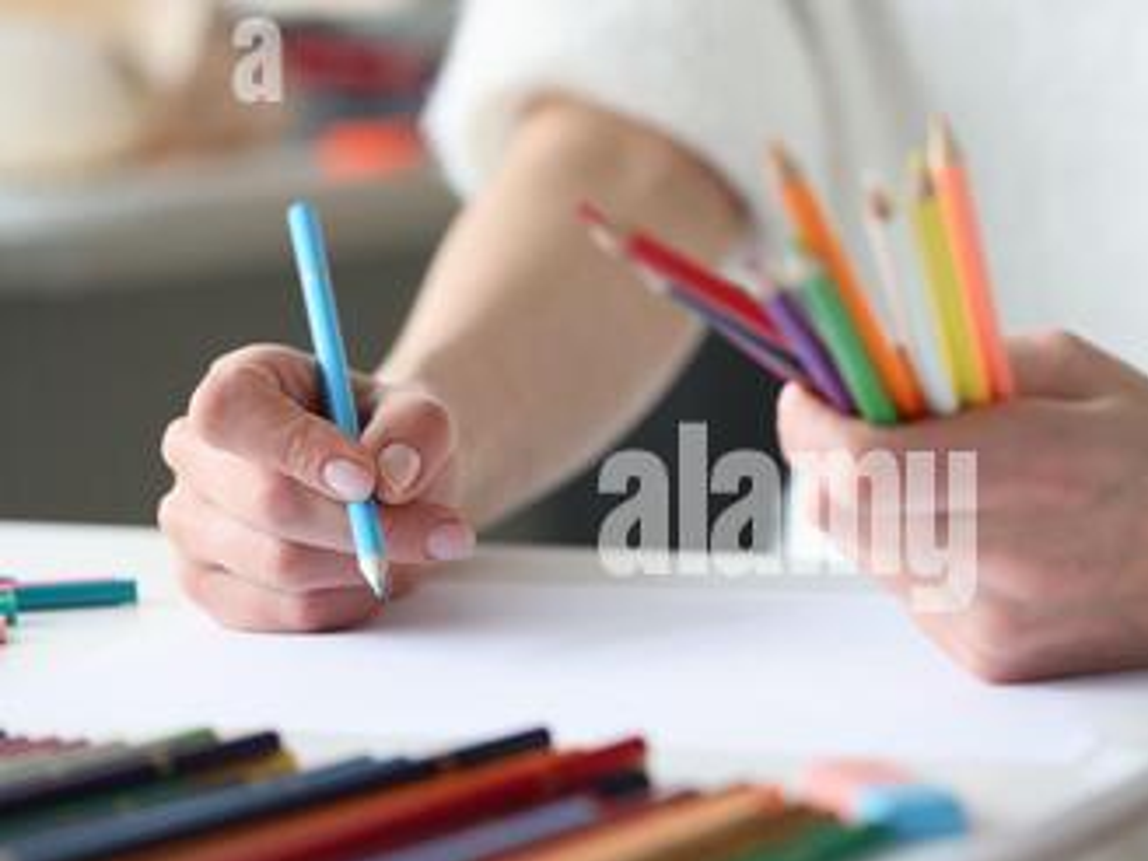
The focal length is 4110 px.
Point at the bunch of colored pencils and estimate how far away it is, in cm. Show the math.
Location: (838, 306)
Opposite edges: (593, 236), (999, 320)
Span in pixels = √((999 - 593)² + (320 - 236)²) = 415 px
True span ≈ 13.3 cm
Depth = focal length × true span / span in pixels = 4110 × 13.3 / 415 = 131.7 cm
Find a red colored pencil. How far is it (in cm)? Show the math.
Location: (684, 274)
Opposite edges: (582, 215), (785, 344)
Span in pixels = √((785 - 582)² + (344 - 215)²) = 241 px
True span ≈ 7.6 cm
Depth = focal length × true span / span in pixels = 4110 × 7.6 / 241 = 129.6 cm
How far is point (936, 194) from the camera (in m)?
1.287
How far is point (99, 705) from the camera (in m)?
1.442
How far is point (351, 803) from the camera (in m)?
1.224
